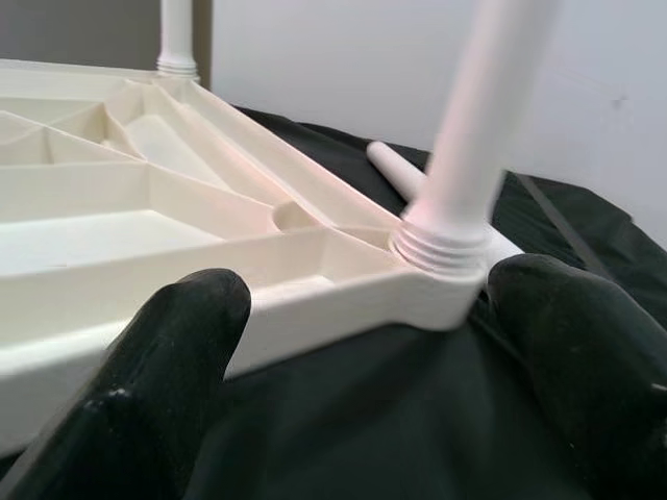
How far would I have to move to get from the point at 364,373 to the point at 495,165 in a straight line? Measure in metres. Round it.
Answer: 0.11
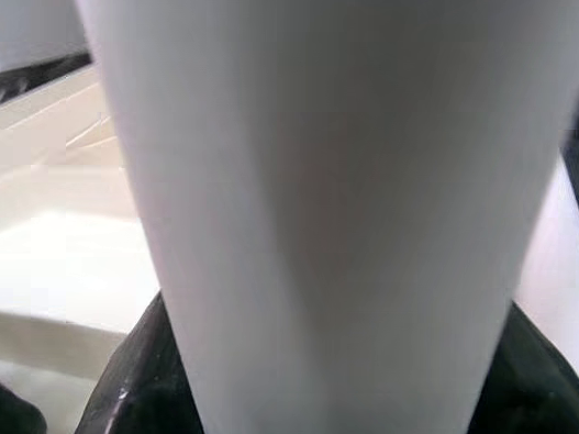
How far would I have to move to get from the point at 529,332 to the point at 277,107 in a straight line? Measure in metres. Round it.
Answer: 0.05
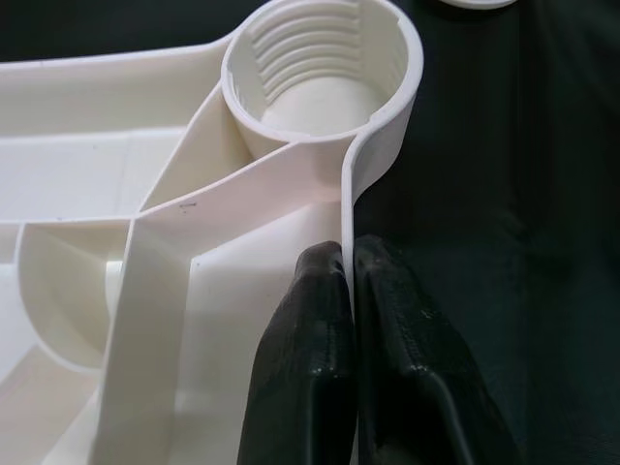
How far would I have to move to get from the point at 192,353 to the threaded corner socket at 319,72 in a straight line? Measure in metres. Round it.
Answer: 0.11
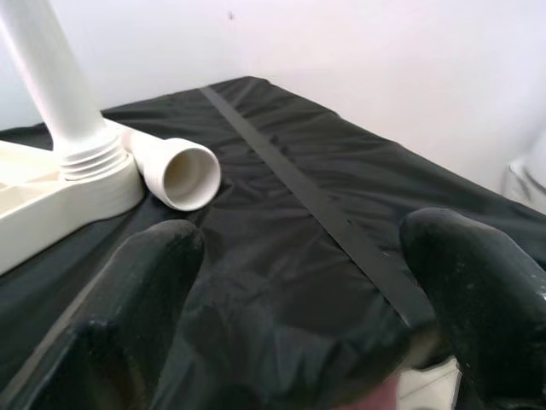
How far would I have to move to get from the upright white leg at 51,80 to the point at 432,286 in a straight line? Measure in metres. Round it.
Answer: 0.28
